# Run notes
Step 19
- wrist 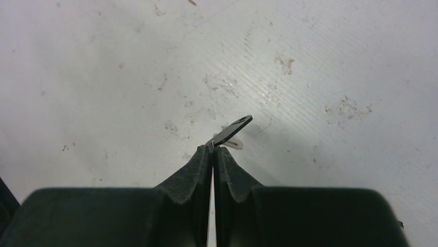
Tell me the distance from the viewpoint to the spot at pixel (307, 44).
about 210 millimetres
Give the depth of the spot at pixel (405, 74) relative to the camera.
about 188 millimetres
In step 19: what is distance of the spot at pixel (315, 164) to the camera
about 204 millimetres
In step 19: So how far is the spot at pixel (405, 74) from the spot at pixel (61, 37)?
about 386 millimetres
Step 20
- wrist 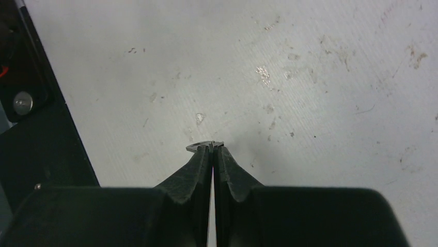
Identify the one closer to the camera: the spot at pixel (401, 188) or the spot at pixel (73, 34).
the spot at pixel (401, 188)
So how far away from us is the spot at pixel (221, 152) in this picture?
about 124 millimetres
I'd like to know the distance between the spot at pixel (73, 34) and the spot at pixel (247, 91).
about 229 millimetres
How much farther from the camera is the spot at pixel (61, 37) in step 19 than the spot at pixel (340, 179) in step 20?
83 millimetres
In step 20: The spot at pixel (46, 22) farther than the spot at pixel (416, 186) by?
about 88 millimetres
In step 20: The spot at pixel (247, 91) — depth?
about 229 millimetres
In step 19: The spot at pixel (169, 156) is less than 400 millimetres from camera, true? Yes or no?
yes
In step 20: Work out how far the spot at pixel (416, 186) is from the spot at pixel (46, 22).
about 445 millimetres
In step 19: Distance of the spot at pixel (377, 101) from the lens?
about 193 millimetres
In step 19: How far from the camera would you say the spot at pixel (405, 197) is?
about 185 millimetres
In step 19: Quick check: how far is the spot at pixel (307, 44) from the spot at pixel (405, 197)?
about 156 millimetres
